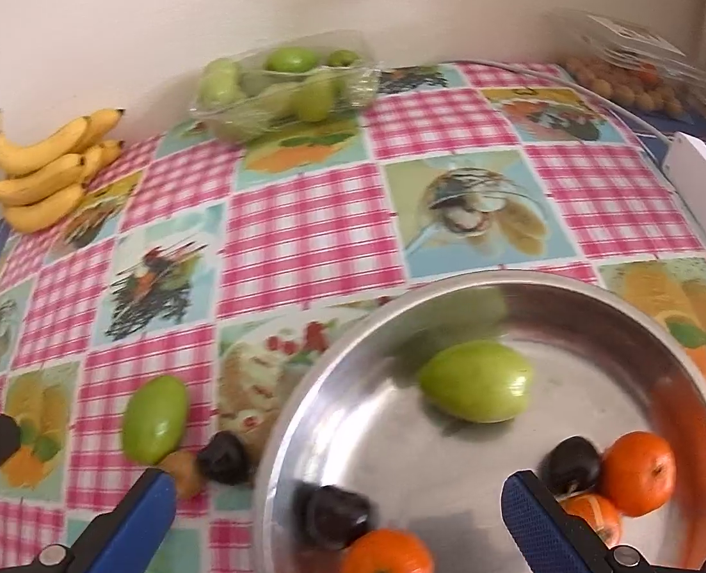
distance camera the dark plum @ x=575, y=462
Approximately 0.141 meters.
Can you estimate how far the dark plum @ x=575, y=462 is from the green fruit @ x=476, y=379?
Approximately 0.061 meters.
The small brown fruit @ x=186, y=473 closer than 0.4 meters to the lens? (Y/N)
Y.
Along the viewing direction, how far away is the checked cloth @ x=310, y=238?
Approximately 0.276 meters.
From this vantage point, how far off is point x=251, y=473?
Approximately 0.185 meters.
